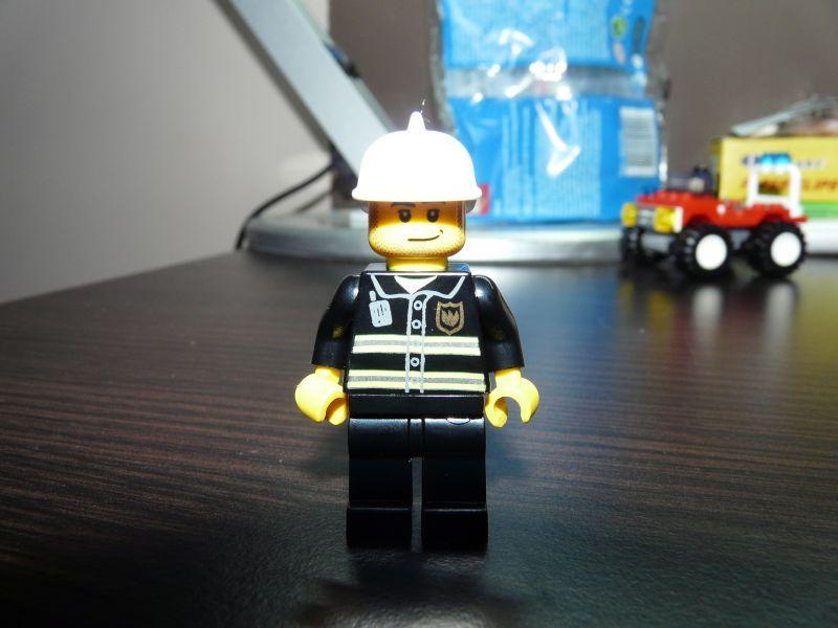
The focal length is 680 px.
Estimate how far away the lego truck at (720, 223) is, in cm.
29.4
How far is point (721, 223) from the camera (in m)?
0.272
